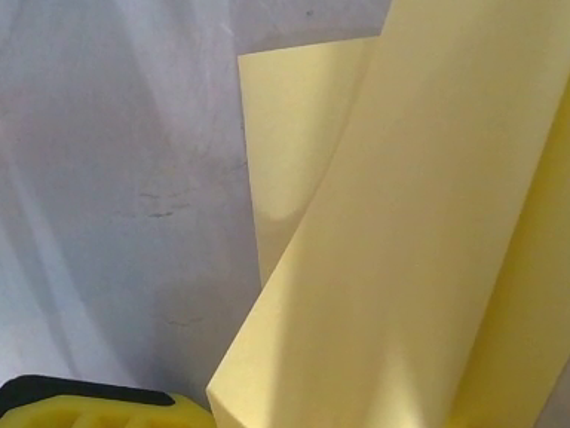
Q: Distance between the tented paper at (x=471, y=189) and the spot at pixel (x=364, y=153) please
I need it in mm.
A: 16 mm.
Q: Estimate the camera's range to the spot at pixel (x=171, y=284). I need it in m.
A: 0.144 m.
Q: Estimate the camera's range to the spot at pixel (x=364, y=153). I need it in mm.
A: 80 mm.
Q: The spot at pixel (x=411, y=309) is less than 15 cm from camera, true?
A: Yes.
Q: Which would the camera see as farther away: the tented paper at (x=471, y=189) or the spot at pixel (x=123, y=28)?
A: The spot at pixel (x=123, y=28).
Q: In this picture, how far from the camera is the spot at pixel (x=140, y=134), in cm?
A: 14.0 cm.
